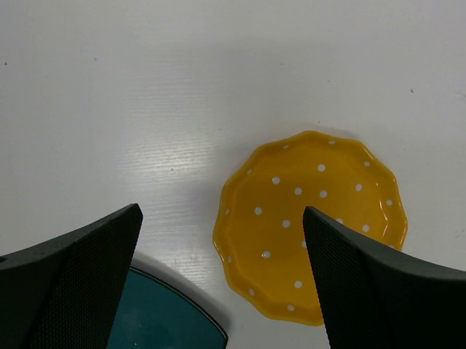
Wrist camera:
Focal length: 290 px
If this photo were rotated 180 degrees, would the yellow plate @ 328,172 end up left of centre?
yes
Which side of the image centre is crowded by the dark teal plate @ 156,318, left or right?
left
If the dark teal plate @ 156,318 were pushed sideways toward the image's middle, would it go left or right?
right
